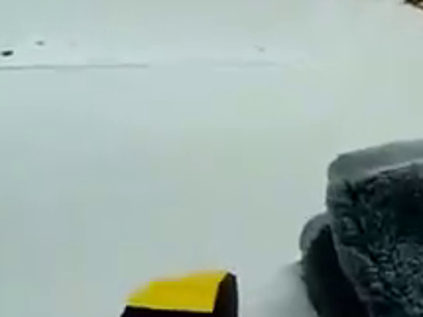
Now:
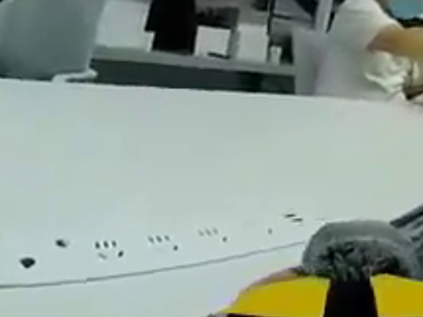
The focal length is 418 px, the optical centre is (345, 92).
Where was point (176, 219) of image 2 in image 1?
[153, 39]
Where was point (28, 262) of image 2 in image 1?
[7, 53]
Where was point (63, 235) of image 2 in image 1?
[43, 37]
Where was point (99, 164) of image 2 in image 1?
[93, 4]
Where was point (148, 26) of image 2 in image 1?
out of view
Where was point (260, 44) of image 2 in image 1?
out of view
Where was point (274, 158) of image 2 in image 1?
[260, 16]
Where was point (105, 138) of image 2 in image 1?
out of view
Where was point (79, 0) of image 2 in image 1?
out of view
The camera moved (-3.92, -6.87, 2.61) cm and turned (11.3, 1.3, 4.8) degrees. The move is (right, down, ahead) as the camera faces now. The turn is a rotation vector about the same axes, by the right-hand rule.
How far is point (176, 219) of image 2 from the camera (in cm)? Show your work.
In image 1: (153, 39)
Lens distortion: too large to triangulate
Depth ≈ 30.9 cm
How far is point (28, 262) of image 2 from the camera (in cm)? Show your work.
In image 1: (7, 53)
Lens distortion: too large to triangulate
Depth ≈ 18.8 cm
